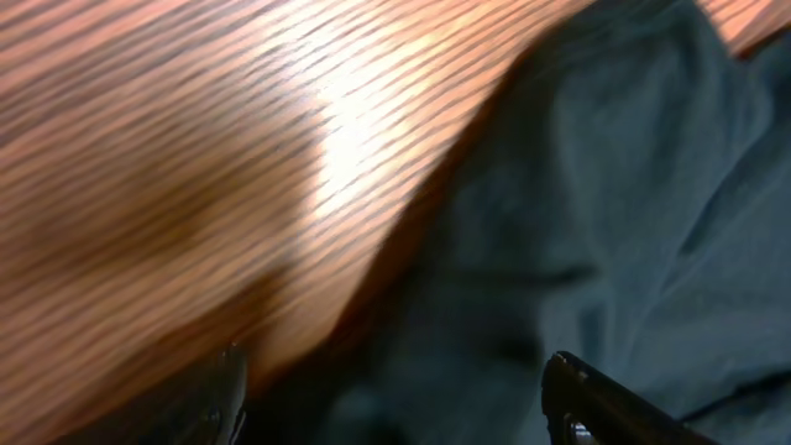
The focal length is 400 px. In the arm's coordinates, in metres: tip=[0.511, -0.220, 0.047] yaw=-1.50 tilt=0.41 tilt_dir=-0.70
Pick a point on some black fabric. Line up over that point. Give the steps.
Black fabric: at (606, 255)
Going straight down, the gripper lands at: (352, 296)
Offset right in the picture ≈ 0.093 m
Offset up in the picture ≈ 0.013 m
Picture right, in the arm's axes = (cos(yaw), sin(yaw)) = (cos(-1.50), sin(-1.50)) = (0.071, -0.997)
Picture up, in the arm's axes = (-sin(yaw), cos(yaw)) = (0.997, 0.071)
Move = offset right × picture right + offset up × picture up = 0.093 × (0.071, -0.997) + 0.013 × (0.997, 0.071) = (0.020, -0.092) m
New position = tip + move = (0.511, -0.220) + (0.020, -0.092) = (0.531, -0.312) m
Distance to move = √(0.020² + (-0.092)²) = 0.094 m
Lined up to begin with (within 0.02 m)? 0.094 ≥ 0.02, so no
